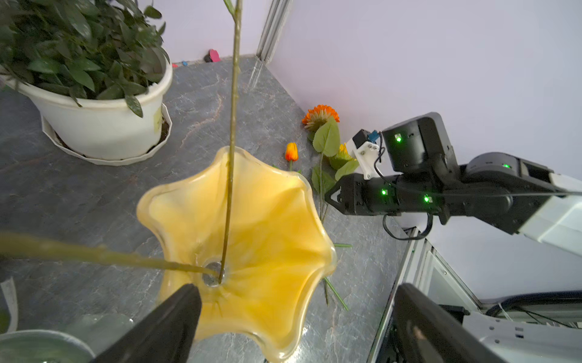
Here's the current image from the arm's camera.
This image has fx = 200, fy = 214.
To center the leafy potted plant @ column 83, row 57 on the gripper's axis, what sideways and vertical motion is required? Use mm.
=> 215 mm to the left / 98 mm up
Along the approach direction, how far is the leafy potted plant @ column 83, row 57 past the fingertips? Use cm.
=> 18 cm
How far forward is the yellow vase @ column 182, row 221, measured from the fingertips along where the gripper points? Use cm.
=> 7 cm
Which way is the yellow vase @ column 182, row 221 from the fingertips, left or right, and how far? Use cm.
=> 9 cm to the left
